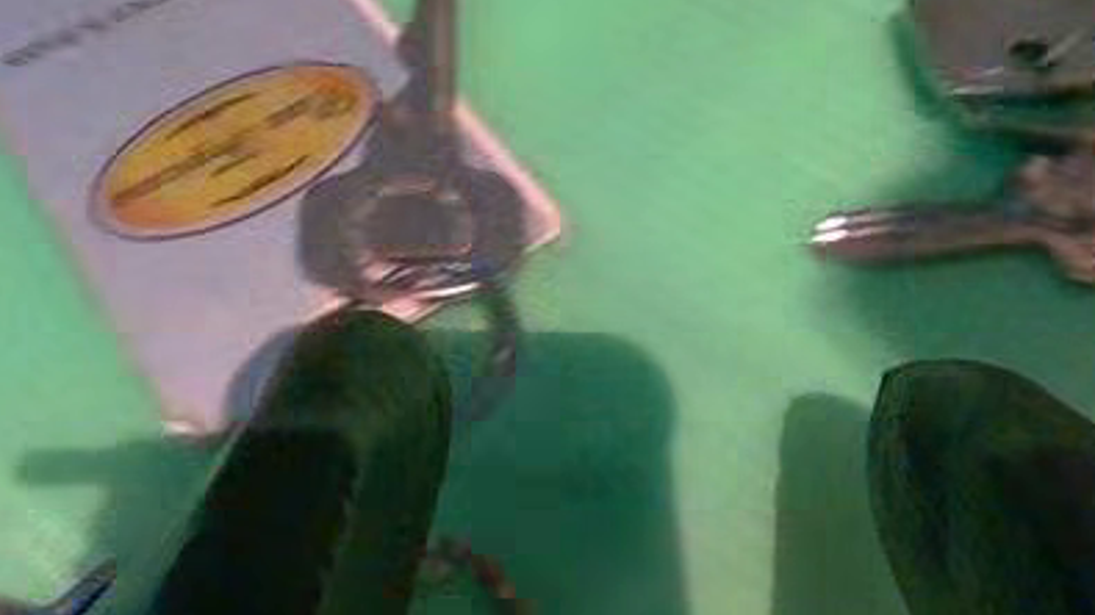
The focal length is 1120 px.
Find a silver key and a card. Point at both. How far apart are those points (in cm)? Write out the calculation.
Silver key: pixel (1013, 31), depth ≈ 14.1 cm
Card: pixel (181, 59), depth ≈ 14.7 cm
Gap in the image plane ≈ 10.8 cm
Depth gap = 14.7 − 14.1 = 0.6 cm
Straight-line distance = √(gap in the image plane² + depth gap²) = √(10.8² + 0.6²) = 10.8 cm
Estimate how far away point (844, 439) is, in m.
0.123
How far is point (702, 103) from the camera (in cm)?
14.1
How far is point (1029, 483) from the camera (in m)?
0.072
